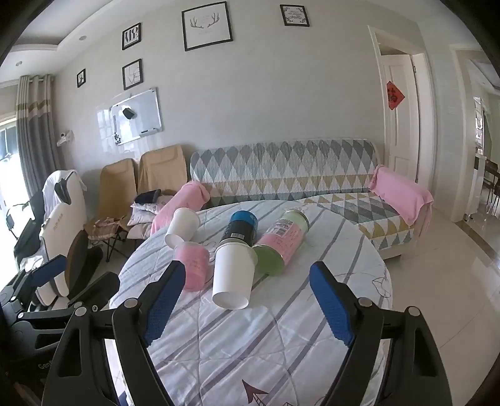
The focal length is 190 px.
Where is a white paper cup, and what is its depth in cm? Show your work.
Pixel: (235, 258)
Endpoints: (214, 274), (253, 277)
Span in the image = √((253 - 214)² + (277 - 274)²) = 39 px
True span ≈ 5.7 cm
Depth = focal length × true span / span in the image = 190 × 5.7 / 39 = 27.8 cm
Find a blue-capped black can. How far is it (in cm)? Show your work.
Pixel: (242, 227)
Endpoints: (228, 225), (255, 236)
Span in the image = √((255 - 228)² + (236 - 225)²) = 29 px
True span ≈ 5.7 cm
Depth = focal length × true span / span in the image = 190 × 5.7 / 29 = 37.3 cm
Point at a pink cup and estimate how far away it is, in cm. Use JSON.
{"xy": [193, 255], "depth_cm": 30.5}
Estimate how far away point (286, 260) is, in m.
0.296
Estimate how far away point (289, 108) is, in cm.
137.2
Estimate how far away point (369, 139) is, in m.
1.429
